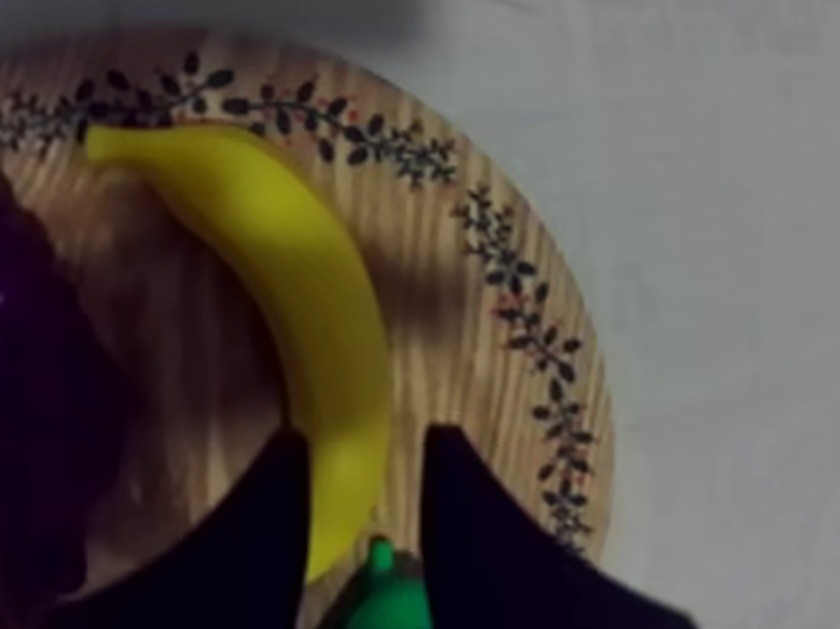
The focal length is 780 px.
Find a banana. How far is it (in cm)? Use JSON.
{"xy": [283, 271], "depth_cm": 20.5}
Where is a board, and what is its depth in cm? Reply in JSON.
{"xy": [526, 311], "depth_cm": 26.1}
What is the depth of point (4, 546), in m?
0.171
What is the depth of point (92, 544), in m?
0.220
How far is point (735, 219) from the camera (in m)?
0.308
